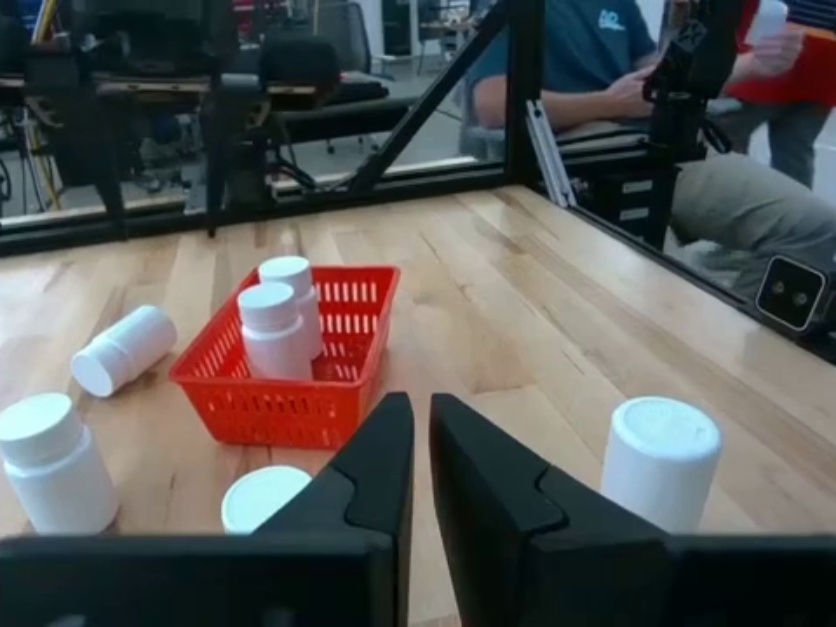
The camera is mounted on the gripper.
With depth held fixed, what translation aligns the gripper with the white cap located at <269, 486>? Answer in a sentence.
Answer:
The alignment correction needed for the white cap located at <269, 486> in the gripper's frame is 4.7 cm to the left and 7.4 cm down.
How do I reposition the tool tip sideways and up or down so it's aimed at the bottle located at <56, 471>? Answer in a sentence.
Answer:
To face the bottle located at <56, 471> head-on, the hand should translate 16.0 cm to the left and 10.4 cm down.
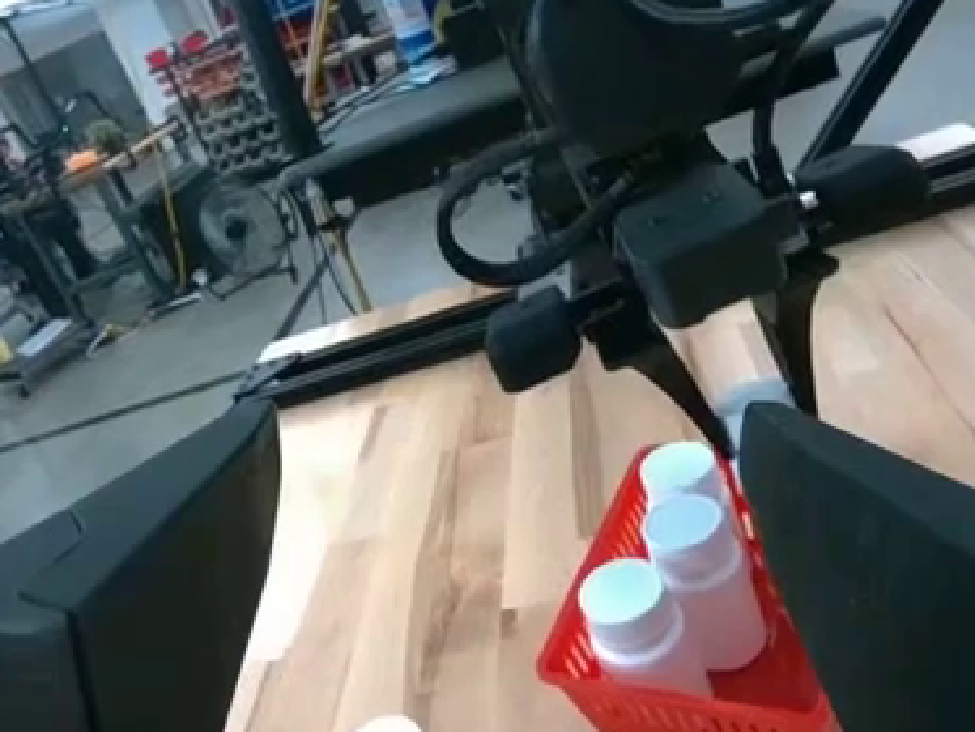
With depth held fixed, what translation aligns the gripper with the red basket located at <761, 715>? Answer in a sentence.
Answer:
The alignment correction needed for the red basket in the gripper's frame is 10.5 cm to the right and 18.8 cm down.
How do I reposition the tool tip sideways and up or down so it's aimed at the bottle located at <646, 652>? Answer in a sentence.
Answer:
To face the bottle located at <646, 652> head-on, the hand should translate 7.2 cm to the right and 19.2 cm down.
